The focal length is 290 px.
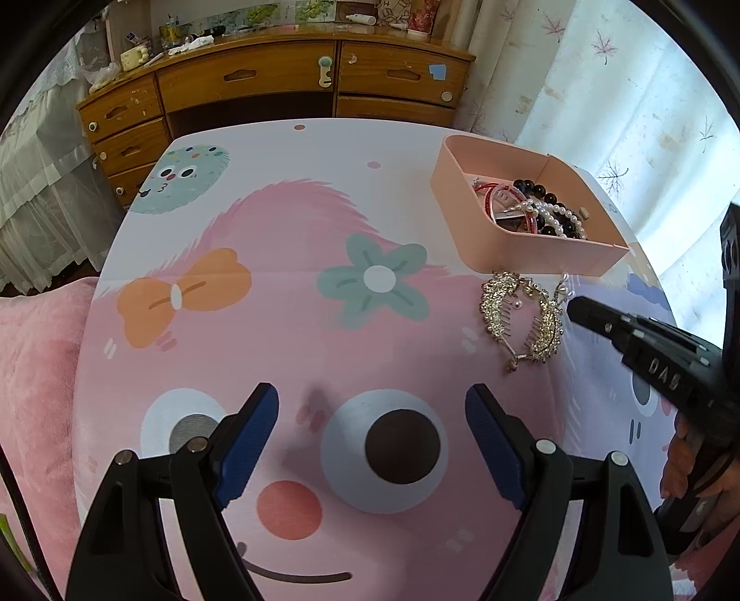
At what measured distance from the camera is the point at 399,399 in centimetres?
15.1

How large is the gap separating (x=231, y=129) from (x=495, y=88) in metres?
0.587

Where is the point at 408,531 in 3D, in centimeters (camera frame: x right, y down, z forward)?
(2.1, 11.5, 11.7)

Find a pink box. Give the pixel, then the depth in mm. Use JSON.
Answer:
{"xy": [477, 231], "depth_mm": 175}

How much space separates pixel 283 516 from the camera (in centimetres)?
11.4

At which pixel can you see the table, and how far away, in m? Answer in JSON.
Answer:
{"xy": [300, 148], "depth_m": 0.247}

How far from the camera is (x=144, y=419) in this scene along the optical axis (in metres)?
0.123

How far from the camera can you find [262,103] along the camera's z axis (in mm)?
566

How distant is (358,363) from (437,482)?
81mm

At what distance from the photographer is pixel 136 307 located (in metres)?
0.153

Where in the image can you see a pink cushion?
[38,369]

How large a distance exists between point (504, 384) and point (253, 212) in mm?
219

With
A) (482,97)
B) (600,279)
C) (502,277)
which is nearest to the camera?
(502,277)

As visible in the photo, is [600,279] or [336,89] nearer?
[600,279]

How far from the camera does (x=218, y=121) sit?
1.916 feet

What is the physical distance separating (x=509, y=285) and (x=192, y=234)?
9.71 inches

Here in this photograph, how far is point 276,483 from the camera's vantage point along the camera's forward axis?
0.402 ft

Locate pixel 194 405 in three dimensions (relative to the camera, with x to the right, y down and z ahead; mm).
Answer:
(-99, 52, 133)

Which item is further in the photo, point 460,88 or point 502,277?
point 460,88

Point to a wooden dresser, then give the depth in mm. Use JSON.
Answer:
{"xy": [278, 83], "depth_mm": 517}

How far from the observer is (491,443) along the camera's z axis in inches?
3.28
